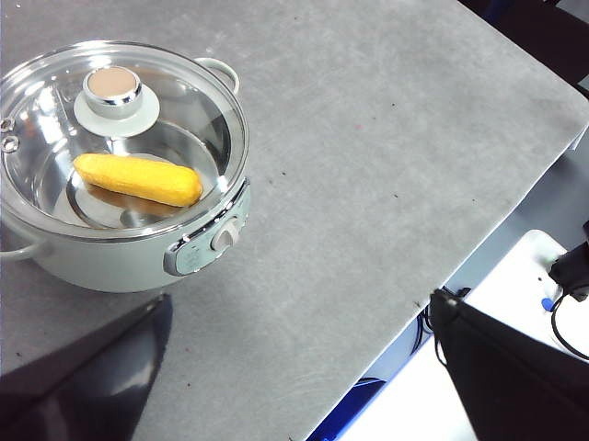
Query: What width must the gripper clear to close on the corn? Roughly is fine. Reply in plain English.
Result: The corn has a width of 40 millimetres.
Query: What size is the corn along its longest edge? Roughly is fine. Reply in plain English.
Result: The length of the corn is about 132 millimetres.
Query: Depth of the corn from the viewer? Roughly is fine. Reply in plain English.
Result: The z-distance from the camera to the corn is 421 millimetres.
